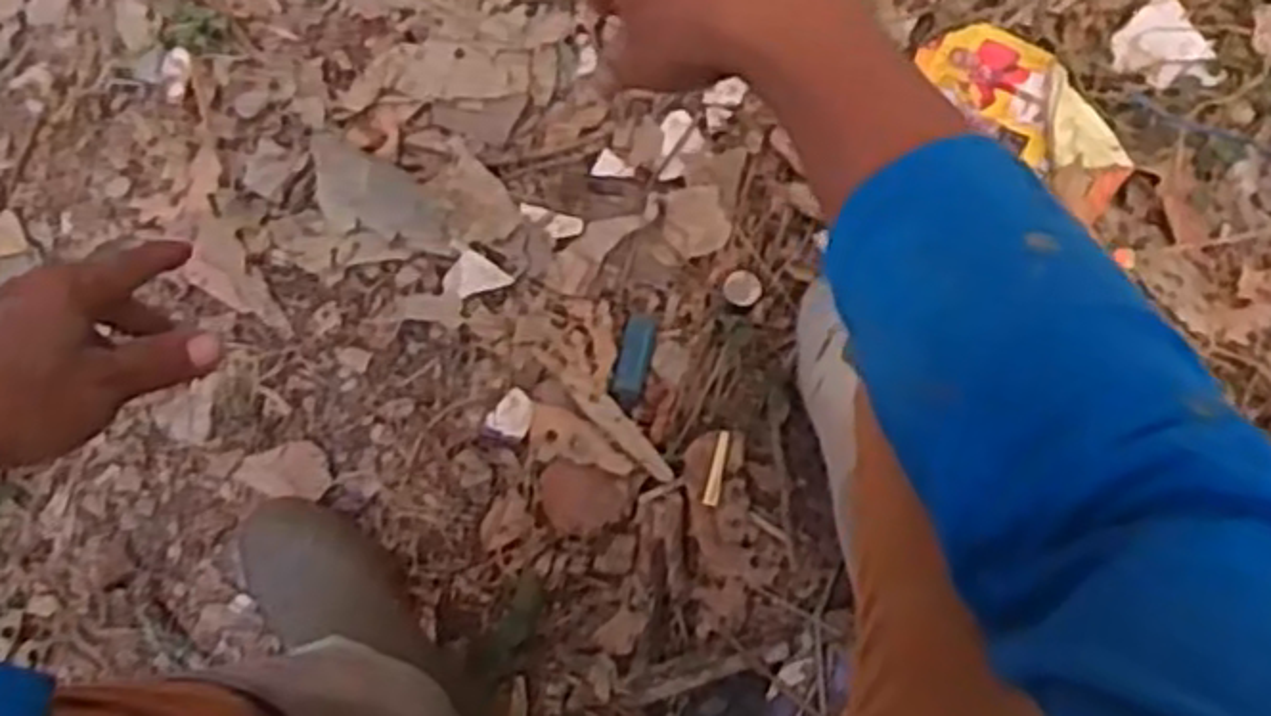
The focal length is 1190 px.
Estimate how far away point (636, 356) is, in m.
0.93
